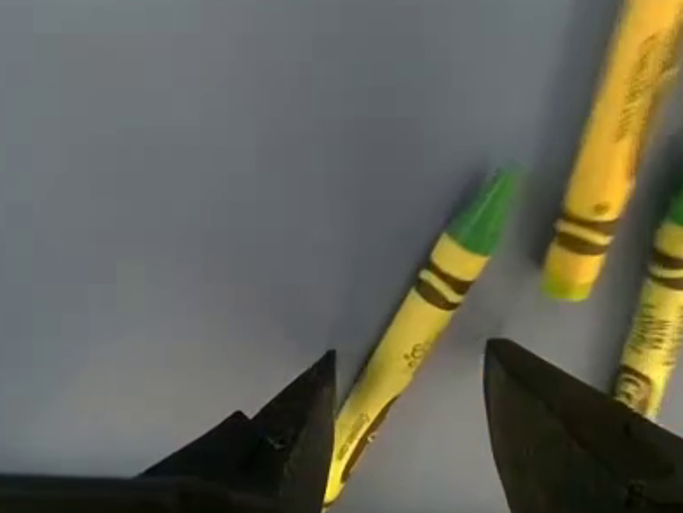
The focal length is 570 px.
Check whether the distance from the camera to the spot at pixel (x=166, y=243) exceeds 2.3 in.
yep

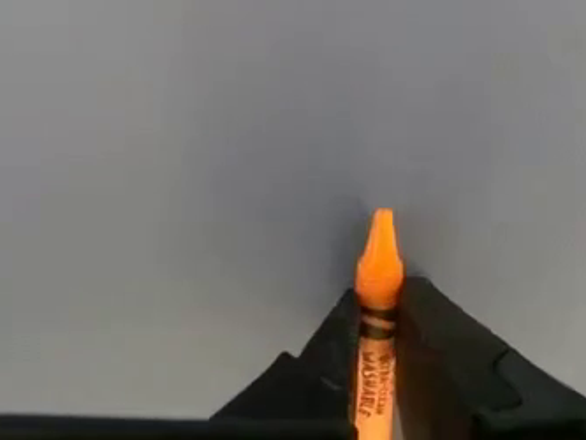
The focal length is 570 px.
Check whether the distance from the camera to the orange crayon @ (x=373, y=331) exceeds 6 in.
nope

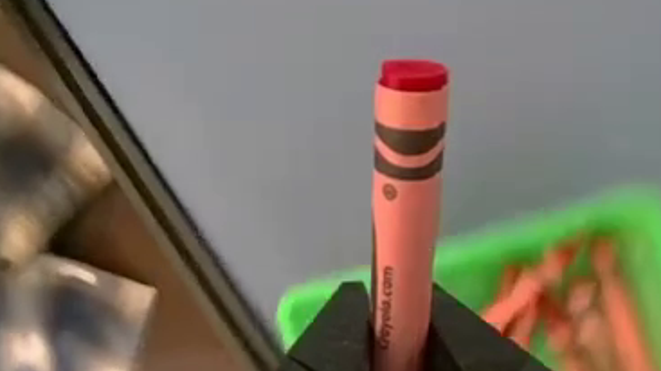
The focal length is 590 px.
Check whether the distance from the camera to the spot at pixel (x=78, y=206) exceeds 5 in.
yep

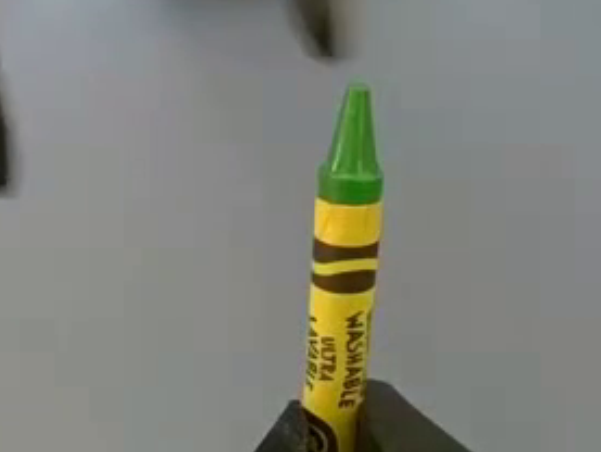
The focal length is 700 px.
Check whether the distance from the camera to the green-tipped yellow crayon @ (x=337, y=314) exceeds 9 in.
nope

